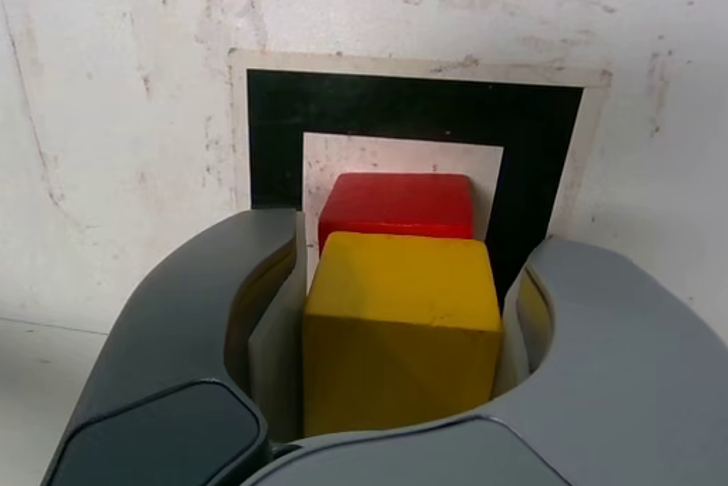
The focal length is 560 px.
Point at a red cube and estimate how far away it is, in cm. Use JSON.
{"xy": [396, 207], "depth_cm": 15.3}
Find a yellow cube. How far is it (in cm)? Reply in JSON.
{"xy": [399, 329], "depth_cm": 11.1}
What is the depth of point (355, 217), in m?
0.149
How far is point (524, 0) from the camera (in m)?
0.145
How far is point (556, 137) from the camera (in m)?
0.161
